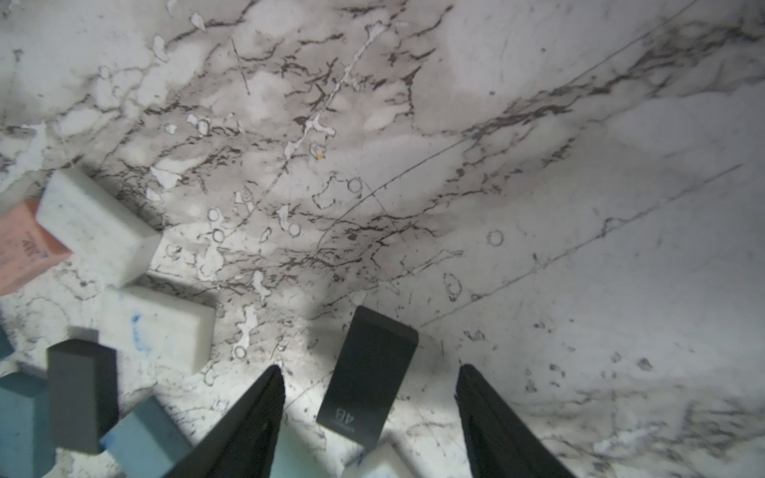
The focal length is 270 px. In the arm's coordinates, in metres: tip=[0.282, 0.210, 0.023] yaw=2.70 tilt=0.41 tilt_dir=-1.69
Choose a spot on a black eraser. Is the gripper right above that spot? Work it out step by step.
Black eraser: at (366, 377)
Where the gripper would land: (375, 377)
Offset right in the image ~ -0.003 m
Offset up in the image ~ 0.000 m
Image right, in the arm's axes = (cos(yaw), sin(yaw)) = (cos(2.70), sin(2.70)) = (-0.904, 0.427)
Image up, in the arm's axes = (-sin(yaw), cos(yaw)) = (-0.427, -0.904)
Move = offset right * image right + offset up * image up = -0.003 * (-0.904, 0.427) + 0.000 * (-0.427, -0.904) = (0.003, -0.001) m
Target = tip + move = (0.282, 0.210) + (0.003, -0.001) = (0.285, 0.209) m
Distance to move = sqrt(0.003**2 + (-0.001)**2) = 0.003 m
Lined up (within 0.02 m)? 0.003 < 0.02, so yes
